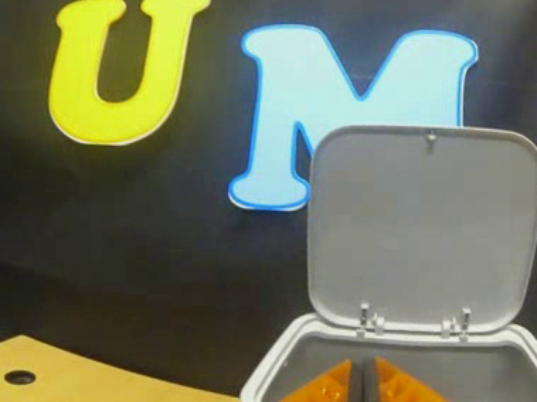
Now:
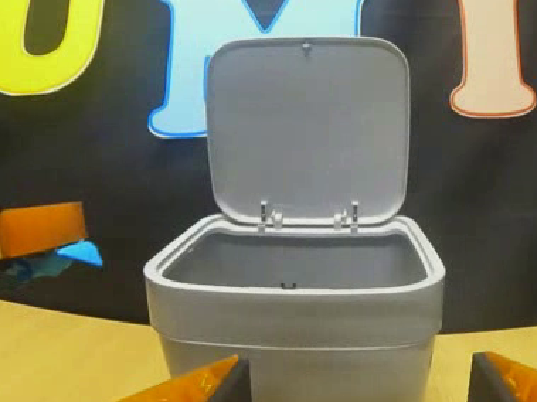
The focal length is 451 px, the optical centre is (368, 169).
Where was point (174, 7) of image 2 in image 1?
[263, 64]
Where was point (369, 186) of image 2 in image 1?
[483, 293]
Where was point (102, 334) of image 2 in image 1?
[156, 396]
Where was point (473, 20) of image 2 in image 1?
out of view
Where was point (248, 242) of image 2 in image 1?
[346, 348]
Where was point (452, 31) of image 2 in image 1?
out of view
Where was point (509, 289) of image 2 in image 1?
out of view
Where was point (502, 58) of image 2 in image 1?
out of view
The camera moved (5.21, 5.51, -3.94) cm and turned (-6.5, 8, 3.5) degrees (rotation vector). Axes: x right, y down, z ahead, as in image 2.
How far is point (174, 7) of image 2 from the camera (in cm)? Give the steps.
Same point in image 1: (263, 64)
Lens distortion: too large to triangulate
Estimated depth ~ 62.2 cm
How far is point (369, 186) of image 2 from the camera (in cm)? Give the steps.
Same point in image 1: (483, 293)
Lens distortion: too large to triangulate
Estimated depth ~ 43.5 cm
